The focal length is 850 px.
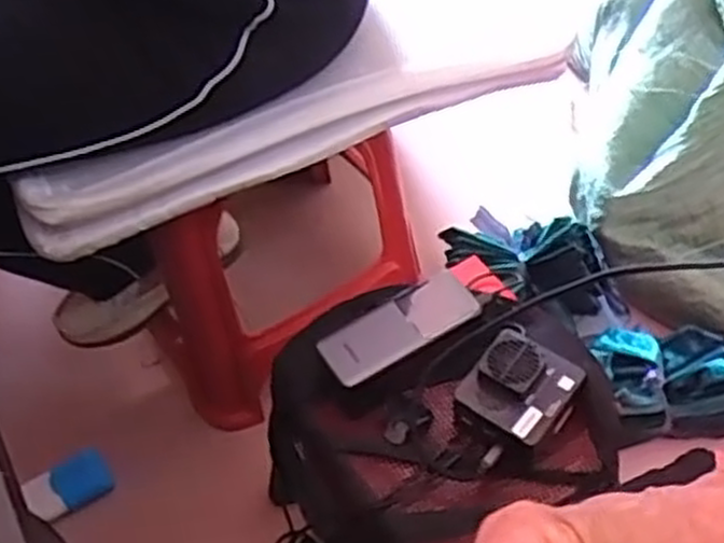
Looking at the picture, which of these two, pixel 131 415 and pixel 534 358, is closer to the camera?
pixel 534 358

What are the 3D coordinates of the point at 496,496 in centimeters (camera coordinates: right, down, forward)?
(10.0, 16.8, 63.0)

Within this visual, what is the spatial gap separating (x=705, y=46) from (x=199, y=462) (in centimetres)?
83.0

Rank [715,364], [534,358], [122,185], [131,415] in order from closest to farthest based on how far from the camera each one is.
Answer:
[534,358]
[122,185]
[715,364]
[131,415]

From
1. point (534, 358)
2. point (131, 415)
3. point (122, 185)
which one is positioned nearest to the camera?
point (534, 358)

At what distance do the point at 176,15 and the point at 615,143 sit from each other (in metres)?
0.590

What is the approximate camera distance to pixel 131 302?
0.989 m

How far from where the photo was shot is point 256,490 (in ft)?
3.373

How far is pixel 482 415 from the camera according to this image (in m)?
0.627

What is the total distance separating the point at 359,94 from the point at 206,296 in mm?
330

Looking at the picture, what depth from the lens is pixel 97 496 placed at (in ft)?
3.325

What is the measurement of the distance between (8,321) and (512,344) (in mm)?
845

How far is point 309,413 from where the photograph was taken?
685 mm

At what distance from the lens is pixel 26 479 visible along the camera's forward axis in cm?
101.7

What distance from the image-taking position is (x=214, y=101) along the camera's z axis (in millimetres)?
691

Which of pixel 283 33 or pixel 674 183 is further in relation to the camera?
pixel 674 183

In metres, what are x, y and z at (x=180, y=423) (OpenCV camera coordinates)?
(-0.231, 0.194, 1.084)

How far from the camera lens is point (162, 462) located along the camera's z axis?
105.2cm

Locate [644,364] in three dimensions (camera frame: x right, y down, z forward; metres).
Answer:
(0.328, 0.108, 0.971)

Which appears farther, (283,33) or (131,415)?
(131,415)

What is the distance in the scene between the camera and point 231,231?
1.030m

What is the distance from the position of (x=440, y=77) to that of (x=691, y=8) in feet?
1.652

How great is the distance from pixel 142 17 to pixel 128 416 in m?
0.572
